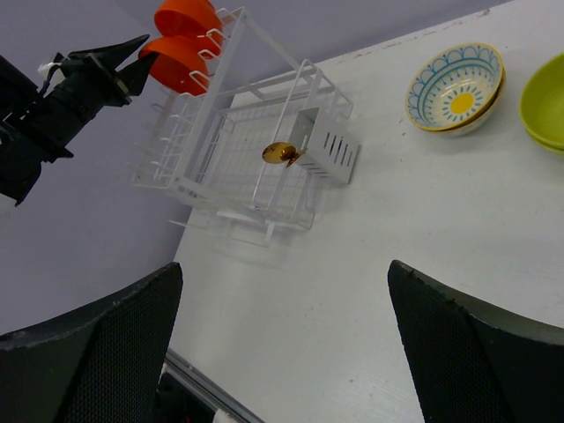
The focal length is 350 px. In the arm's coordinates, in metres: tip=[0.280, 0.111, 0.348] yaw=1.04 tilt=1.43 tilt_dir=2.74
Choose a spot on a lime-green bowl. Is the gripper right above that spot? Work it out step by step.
Lime-green bowl: pixel (541, 109)
Going straight down, the gripper lands at: (497, 346)
Offset right in the picture ~ 0.118 m
Offset up in the picture ~ 0.230 m
Picture right, in the arm's axes = (cos(yaw), sin(yaw)) = (cos(1.04), sin(1.04)) = (0.506, 0.862)
Picture up, in the arm's axes = (-sin(yaw), cos(yaw)) = (-0.862, 0.506)
Move = offset right * picture right + offset up * picture up = 0.118 * (0.506, 0.862) + 0.230 * (-0.862, 0.506) = (-0.139, 0.218) m
Target = tip + move = (0.280, 0.111) + (-0.139, 0.218) = (0.141, 0.329) m
Distance to move = sqrt((-0.139)**2 + 0.218**2) = 0.259 m
Lined up (within 0.02 m)? 0.259 >= 0.02, so no
